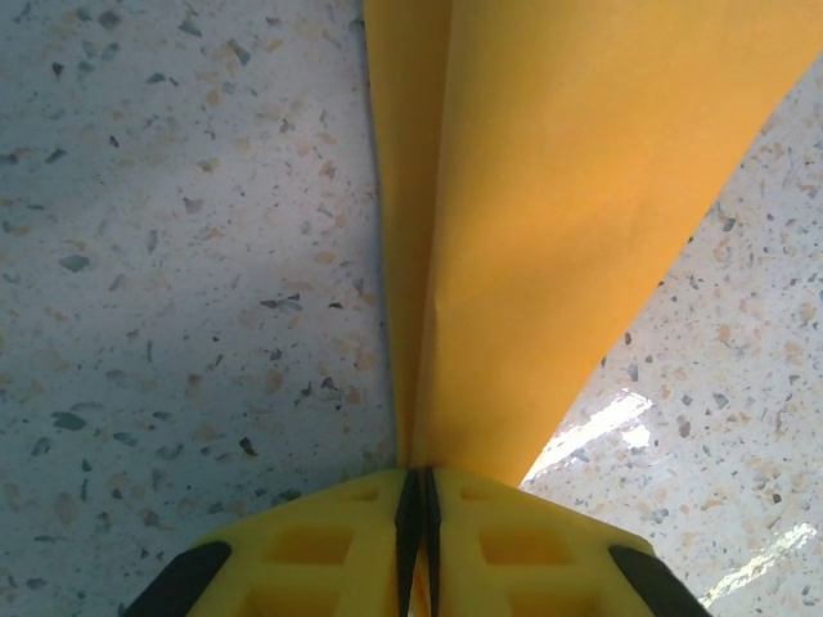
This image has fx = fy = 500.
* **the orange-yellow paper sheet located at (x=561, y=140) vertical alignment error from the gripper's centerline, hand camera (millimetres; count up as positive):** 61
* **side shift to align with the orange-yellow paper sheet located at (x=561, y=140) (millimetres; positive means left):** -22
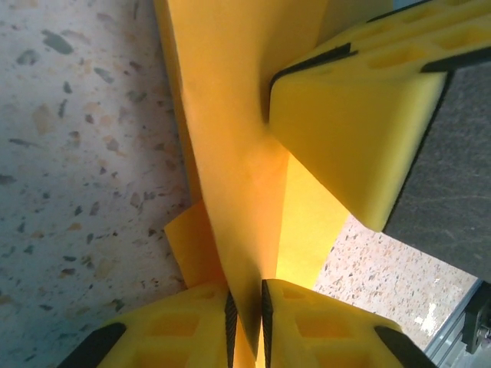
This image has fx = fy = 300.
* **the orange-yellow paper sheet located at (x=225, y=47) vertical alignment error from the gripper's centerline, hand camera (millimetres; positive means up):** 69
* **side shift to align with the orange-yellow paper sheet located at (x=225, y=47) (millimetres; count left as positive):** 6
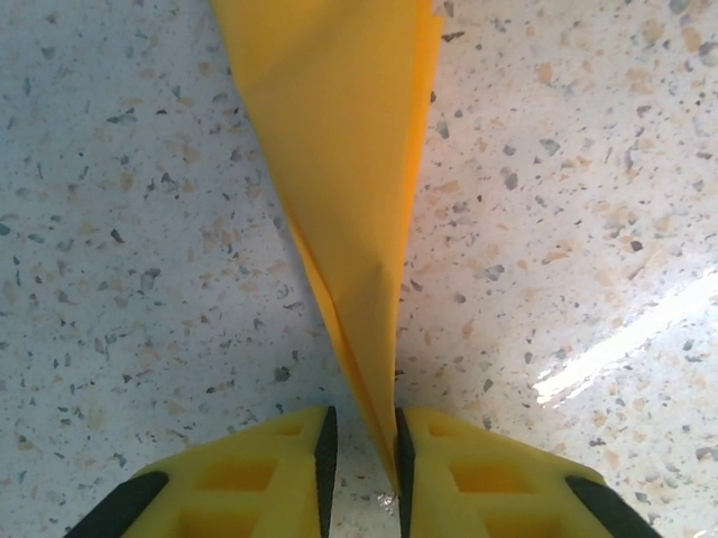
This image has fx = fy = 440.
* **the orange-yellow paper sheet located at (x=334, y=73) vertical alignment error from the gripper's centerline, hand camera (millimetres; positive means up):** 68
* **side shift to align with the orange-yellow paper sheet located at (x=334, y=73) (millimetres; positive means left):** 6
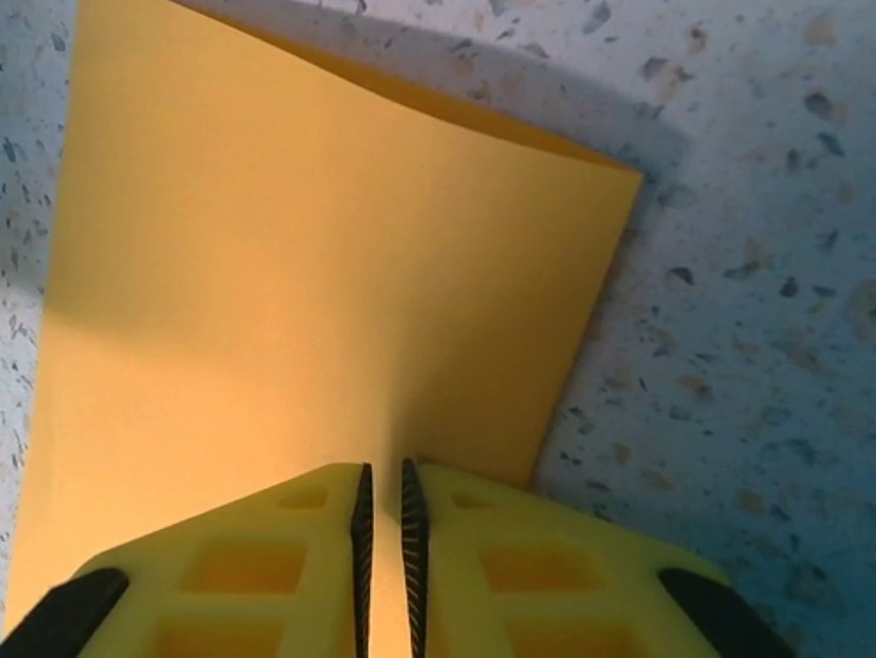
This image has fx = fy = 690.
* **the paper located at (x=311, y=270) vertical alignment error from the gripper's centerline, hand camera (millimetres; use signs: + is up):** 26
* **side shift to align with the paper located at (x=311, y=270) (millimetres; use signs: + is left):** 11
